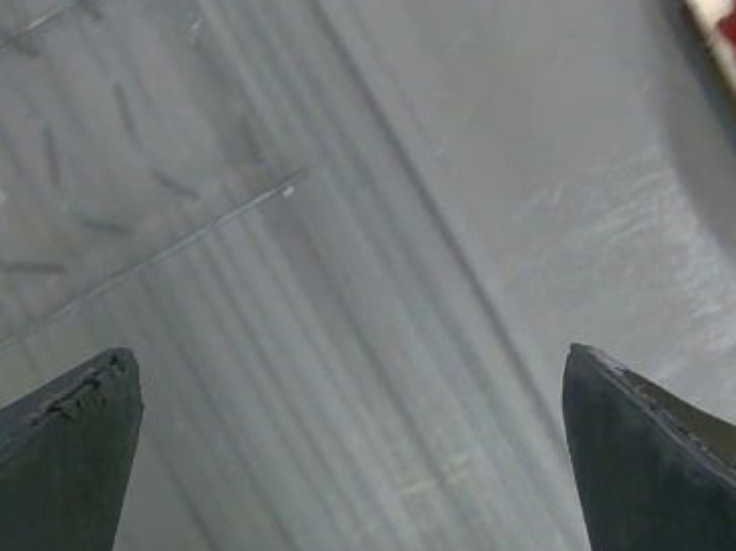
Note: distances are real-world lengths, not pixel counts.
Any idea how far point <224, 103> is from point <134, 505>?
0.178 m

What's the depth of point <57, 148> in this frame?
0.338 m

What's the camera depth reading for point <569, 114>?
0.346 m

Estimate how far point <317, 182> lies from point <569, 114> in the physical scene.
0.114 m

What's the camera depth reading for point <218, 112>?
0.341 m

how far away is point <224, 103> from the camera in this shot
0.341 m

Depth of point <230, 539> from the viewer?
0.337 m

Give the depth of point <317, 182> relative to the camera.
0.342 m

